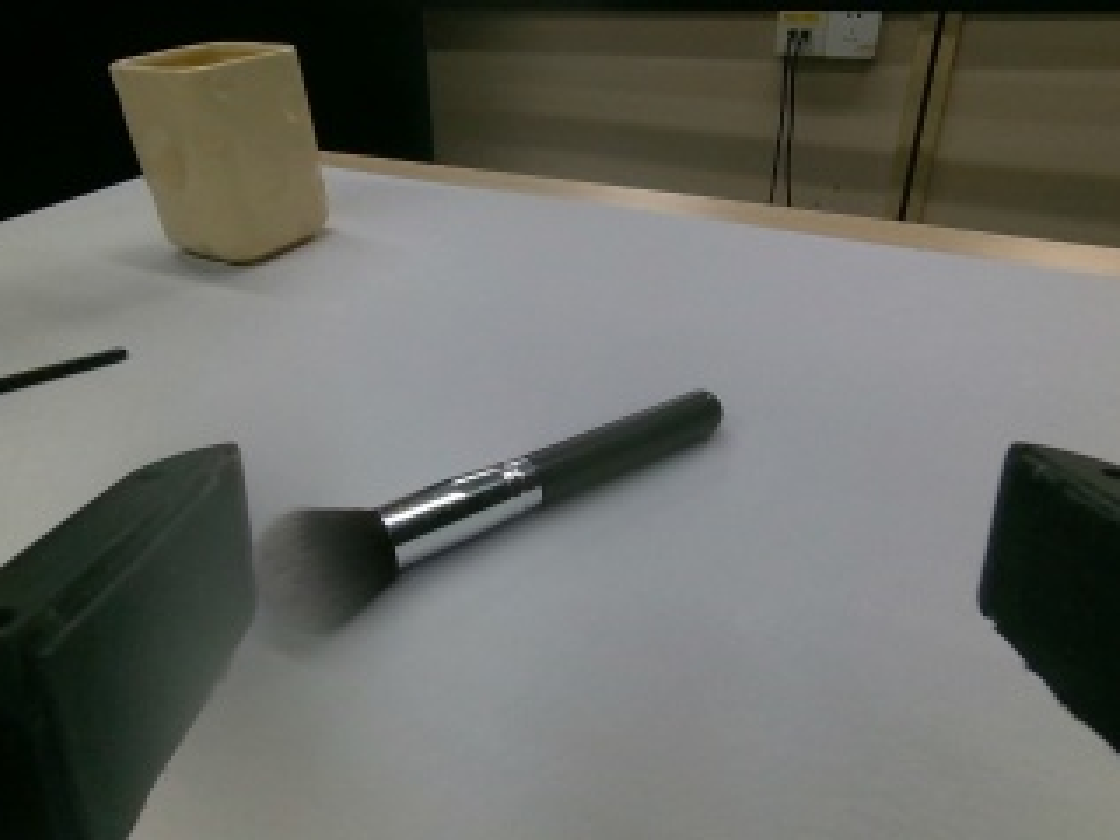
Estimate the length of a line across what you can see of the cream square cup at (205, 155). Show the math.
Physical size ≈ 9.6 cm
Opposite edges: (145, 171), (312, 129)
Size in pixels = √((312 − 145)² + (171 − 129)²) = 172 px
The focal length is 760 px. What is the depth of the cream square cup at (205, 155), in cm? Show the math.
Distance from the camera = focal length × physical size ÷ size in pixels = 760 × 9.6 ÷ 172 = 42.4 cm
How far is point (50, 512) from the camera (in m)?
0.264
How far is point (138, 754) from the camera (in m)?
0.066
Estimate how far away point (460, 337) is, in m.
0.355
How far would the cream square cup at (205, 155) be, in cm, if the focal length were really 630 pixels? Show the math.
Distance from the camera = focal length × physical size ÷ size in pixels = 630 × 9.6 ÷ 172 = 35.2 cm
